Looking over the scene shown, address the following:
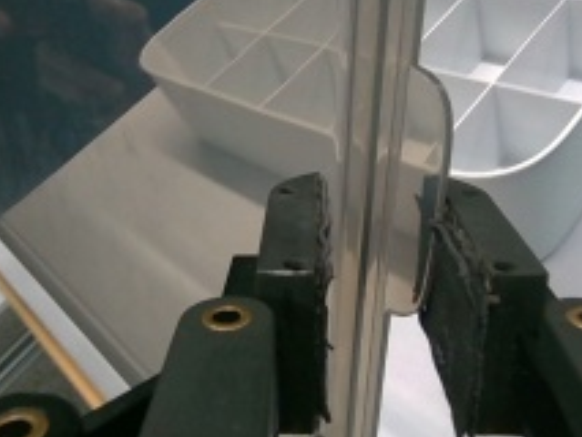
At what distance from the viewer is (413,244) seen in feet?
0.31

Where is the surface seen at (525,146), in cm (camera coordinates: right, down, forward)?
(12.5, -3.9, 30.8)

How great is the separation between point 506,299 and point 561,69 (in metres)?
0.32

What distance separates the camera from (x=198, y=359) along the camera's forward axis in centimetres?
6.5

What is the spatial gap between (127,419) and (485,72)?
1.206ft

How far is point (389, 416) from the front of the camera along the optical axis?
0.27 metres

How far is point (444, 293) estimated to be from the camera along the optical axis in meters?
0.09

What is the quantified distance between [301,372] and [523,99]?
0.25 metres

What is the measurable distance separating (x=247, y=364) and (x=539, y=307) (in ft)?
0.12

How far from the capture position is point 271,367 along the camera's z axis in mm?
64

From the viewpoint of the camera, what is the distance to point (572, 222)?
0.28 m

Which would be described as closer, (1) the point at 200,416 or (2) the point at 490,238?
(1) the point at 200,416

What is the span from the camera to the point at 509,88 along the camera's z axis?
289mm

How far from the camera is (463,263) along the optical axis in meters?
0.08

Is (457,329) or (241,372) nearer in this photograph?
(241,372)

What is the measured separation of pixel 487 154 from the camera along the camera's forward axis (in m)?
0.31

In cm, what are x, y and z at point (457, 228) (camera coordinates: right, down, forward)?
(2.5, 0.1, 8.9)

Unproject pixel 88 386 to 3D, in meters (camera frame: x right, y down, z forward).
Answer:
(-0.113, 0.094, 0.345)

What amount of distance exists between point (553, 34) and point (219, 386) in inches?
12.84

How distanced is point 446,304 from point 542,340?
0.061 ft
